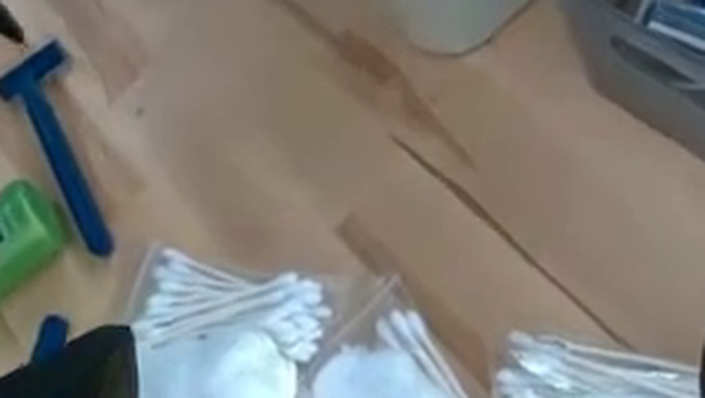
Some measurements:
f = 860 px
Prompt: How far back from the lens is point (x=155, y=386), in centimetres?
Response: 32.2 centimetres.

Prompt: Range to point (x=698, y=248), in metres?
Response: 0.299 metres.

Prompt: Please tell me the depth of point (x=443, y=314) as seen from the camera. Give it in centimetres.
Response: 31.9 centimetres.

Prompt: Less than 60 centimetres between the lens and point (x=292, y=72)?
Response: Yes.

